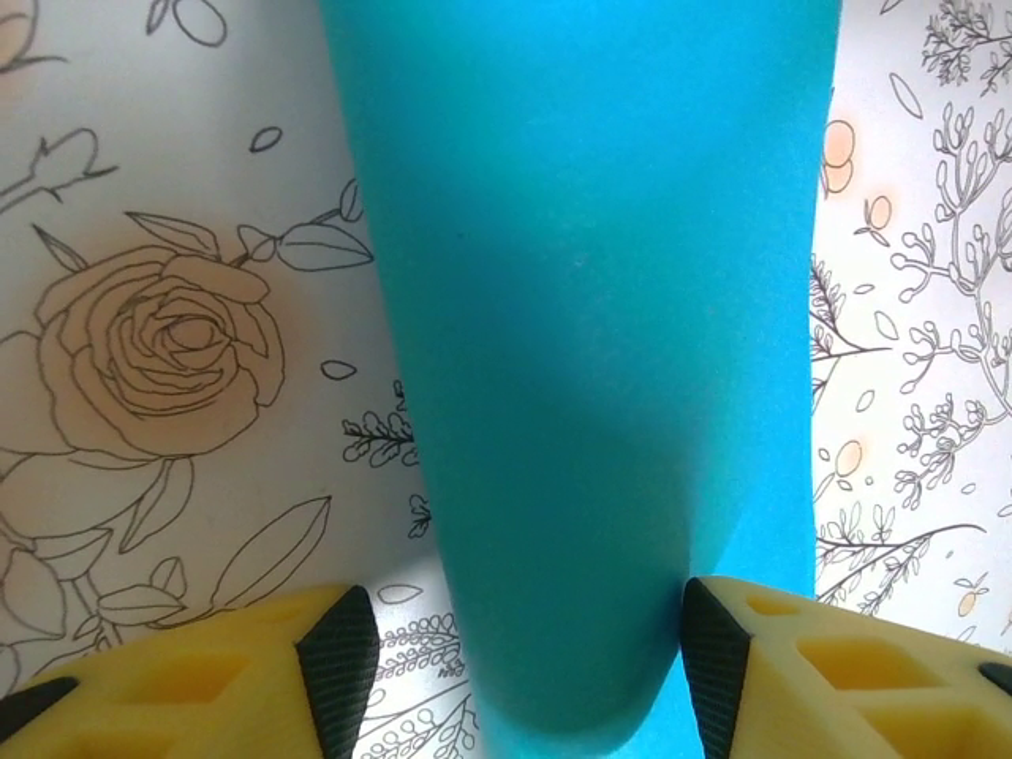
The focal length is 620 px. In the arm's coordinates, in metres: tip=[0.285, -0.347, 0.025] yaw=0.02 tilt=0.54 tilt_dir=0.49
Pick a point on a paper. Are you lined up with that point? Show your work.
Paper: pixel (174, 135)
Where the gripper would land: (523, 605)
Gap right in the picture ≈ -0.039 m
Gap up in the picture ≈ 0.067 m
Picture right, in the arm's axes = (cos(yaw), sin(yaw)) = (cos(0.02), sin(0.02)) = (1.000, 0.020)
Picture up, in the arm's axes = (-sin(yaw), cos(yaw)) = (-0.020, 1.000)
Move = gap right × picture right + gap up × picture up = -0.039 × (1.000, 0.020) + 0.067 × (-0.020, 1.000) = (-0.040, 0.066) m
Goal = tip + move = (0.285, -0.347) + (-0.040, 0.066) = (0.245, -0.281) m
Length of the move = √((-0.040)² + 0.066²) = 0.077 m
Lined up (within 0.02 m)? 0.077 ≥ 0.02, so no
